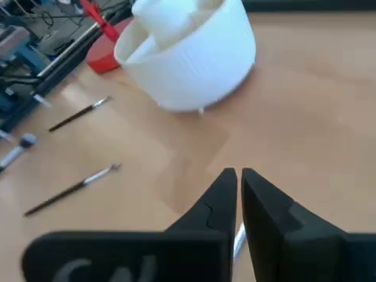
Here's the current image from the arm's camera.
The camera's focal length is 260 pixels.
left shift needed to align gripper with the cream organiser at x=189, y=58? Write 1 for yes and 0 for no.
1
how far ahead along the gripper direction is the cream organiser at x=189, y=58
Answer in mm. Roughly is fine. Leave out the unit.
157
